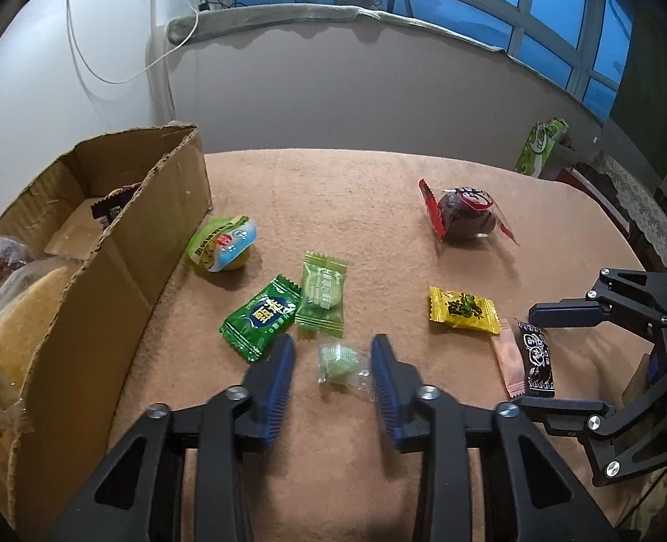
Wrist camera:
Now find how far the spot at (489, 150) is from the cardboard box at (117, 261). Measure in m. about 0.940m
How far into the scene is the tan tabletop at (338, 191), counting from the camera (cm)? about 20.7cm
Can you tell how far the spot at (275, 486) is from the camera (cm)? about 8.2cm
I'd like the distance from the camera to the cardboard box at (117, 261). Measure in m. about 0.087m
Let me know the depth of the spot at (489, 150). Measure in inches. about 27.9in
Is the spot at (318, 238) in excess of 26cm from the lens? nope
